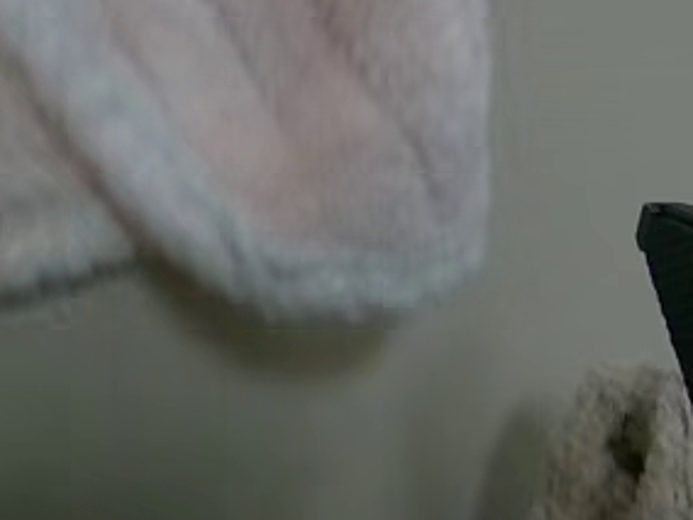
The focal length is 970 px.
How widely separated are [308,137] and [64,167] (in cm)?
3.7

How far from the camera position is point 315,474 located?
0.14 m

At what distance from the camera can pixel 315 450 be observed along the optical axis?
0.457 ft

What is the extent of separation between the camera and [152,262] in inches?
4.55

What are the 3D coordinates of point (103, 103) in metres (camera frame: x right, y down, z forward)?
(-0.028, -0.018, 0.106)

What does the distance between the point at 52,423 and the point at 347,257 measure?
0.156 ft

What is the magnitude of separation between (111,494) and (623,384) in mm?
69

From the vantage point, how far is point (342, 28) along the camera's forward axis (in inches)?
5.30

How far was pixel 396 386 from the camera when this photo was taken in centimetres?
15.3

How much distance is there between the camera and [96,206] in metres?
0.11

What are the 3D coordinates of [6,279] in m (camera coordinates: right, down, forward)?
(-0.037, 0.002, 0.102)

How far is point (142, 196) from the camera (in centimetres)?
11.0

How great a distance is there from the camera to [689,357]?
102 mm

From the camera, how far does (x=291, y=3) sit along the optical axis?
0.426 ft

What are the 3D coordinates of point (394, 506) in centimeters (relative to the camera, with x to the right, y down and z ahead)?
(0.7, 3.7, 15.3)
